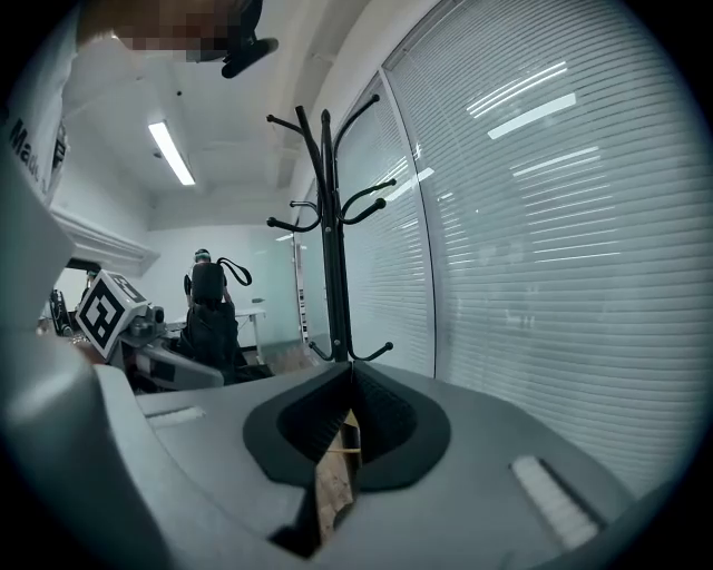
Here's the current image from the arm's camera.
The distance from the camera to the point at (400,154) is 25.6 inches.
From where the picture was taken, the point at (291,265) is about 144.2 inches away.
Looking through the camera, the point at (310,169) is about 78.0 inches away.
Between the point at (357,207) and the point at (474,180), the greater distance from the camera belongs to the point at (357,207).
